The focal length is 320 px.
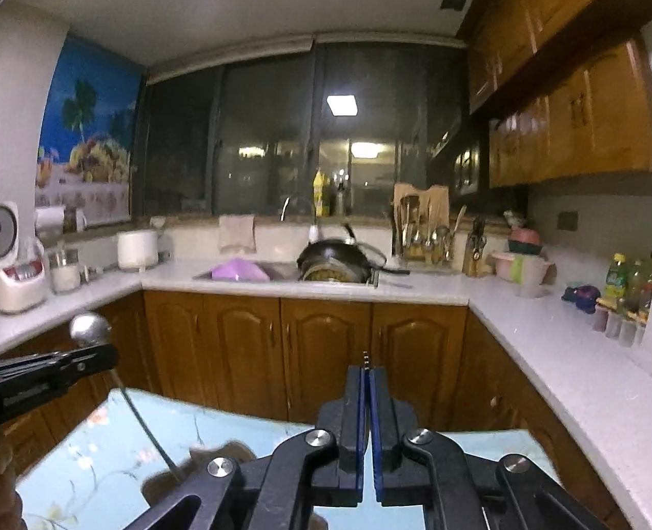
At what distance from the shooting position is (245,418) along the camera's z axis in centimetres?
43.0

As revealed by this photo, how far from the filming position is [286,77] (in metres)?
1.597

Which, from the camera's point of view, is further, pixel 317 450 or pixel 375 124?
pixel 375 124

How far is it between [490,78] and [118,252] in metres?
1.947

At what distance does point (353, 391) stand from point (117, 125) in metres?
2.214

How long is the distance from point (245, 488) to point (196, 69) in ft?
7.307

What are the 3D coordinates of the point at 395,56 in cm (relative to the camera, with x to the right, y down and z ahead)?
(35.6, -120.4, 148.9)

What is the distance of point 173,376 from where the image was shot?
123.3 centimetres

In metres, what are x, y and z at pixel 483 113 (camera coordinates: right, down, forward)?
(0.765, -0.786, 1.315)

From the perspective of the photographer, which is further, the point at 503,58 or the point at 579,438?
the point at 503,58

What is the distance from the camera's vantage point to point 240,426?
41.2 centimetres

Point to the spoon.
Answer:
[88, 327]

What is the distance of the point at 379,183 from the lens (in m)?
1.602

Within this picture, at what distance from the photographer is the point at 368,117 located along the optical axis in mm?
1573

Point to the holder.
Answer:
[240,450]

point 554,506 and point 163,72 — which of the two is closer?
point 554,506

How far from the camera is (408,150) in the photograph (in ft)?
5.125

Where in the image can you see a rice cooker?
(9,259)

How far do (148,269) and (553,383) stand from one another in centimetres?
167.2

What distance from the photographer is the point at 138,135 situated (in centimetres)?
174.2
